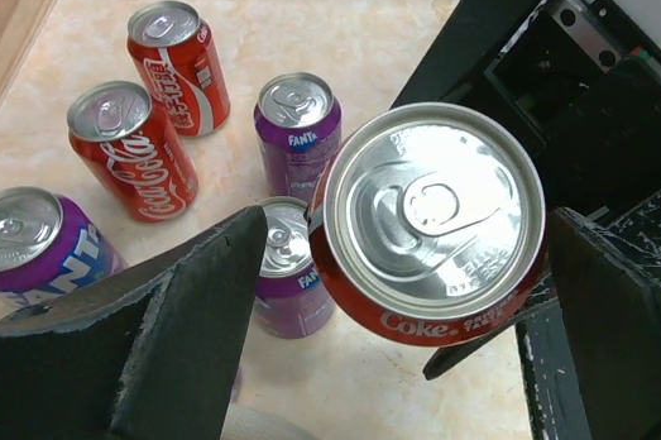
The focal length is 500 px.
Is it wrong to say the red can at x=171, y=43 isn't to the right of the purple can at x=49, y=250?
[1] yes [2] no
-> [1] yes
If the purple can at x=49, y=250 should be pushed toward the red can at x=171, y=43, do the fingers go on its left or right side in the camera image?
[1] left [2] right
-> [1] left
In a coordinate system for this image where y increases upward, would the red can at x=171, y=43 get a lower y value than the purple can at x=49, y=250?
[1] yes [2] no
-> [2] no
